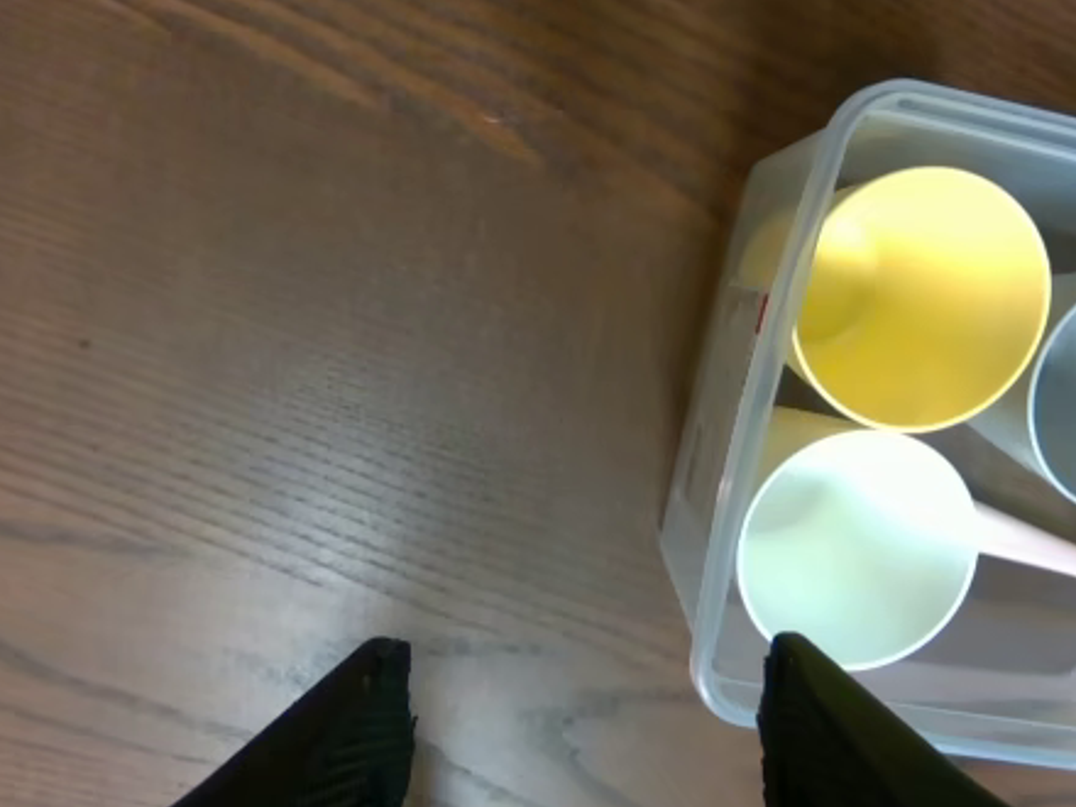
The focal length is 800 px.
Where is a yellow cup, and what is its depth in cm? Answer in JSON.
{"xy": [930, 282], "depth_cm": 26.9}
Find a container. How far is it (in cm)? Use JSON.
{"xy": [1060, 683], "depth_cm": 36.0}
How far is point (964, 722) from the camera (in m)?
0.251
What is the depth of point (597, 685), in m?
0.334
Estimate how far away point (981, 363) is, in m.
0.241
